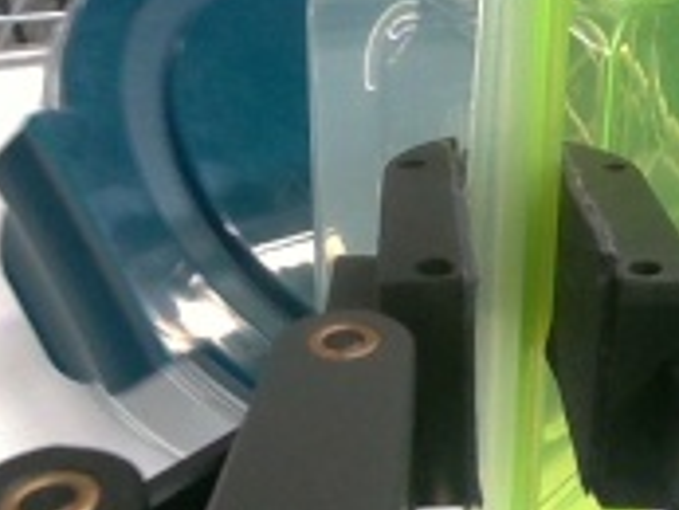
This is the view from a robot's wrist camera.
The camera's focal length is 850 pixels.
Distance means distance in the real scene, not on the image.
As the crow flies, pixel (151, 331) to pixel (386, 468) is 3.7 inches.
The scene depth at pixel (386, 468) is 2.4 inches.
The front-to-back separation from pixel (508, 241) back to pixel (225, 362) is 2.0 inches.
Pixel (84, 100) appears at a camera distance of 6.4 inches.
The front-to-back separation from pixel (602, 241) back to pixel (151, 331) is 2.5 inches.
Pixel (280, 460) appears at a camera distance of 2.5 inches.
